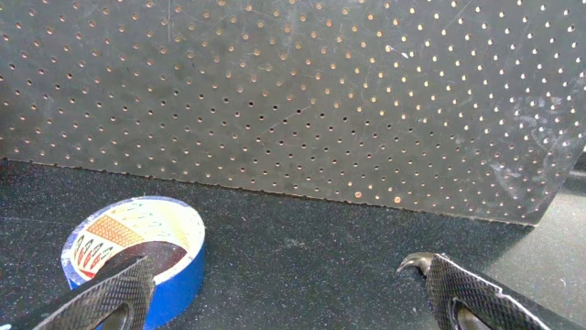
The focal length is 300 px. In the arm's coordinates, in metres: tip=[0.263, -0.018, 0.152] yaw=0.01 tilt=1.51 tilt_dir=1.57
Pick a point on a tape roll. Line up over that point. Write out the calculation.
Tape roll: pixel (179, 269)
Going straight down, the gripper lands: below the image
Gap right in the image ≈ -0.059 m
Gap up in the image ≈ 0.061 m
Image right, in the arm's axes = (cos(yaw), sin(yaw)) = (cos(0.01), sin(0.01)) = (1.000, 0.010)
Image up, in the arm's axes = (-sin(yaw), cos(yaw)) = (-0.010, 1.000)
Move = gap right × image right + gap up × image up = -0.059 × (1.000, 0.010) + 0.061 × (-0.010, 1.000) = (-0.060, 0.060) m
Target = tip + move = (0.263, -0.018) + (-0.060, 0.060) = (0.203, 0.042) m
Distance to move = √((-0.060)² + 0.060²) = 0.085 m
Lined up already (within 0.02 m)? 0.085 ≥ 0.02, so no
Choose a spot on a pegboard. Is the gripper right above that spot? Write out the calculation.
Pegboard: pixel (293, 101)
Going straight down, the gripper lands: below the image
Gap right in the image ≈ 0.003 m
Gap up in the image ≈ 0.242 m
Image right, in the arm's axes = (cos(yaw), sin(yaw)) = (cos(0.01), sin(0.01)) = (1.000, 0.010)
Image up, in the arm's axes = (-sin(yaw), cos(yaw)) = (-0.010, 1.000)
Move = gap right × image right + gap up × image up = 0.003 × (1.000, 0.010) + 0.242 × (-0.010, 1.000) = (0.001, 0.242) m
Target = tip + move = (0.263, -0.018) + (0.001, 0.242) = (0.264, 0.224) m
Distance to move = √(0.001² + 0.242²) = 0.242 m
Lined up (within 0.02 m)? 0.242 ≥ 0.02, so no
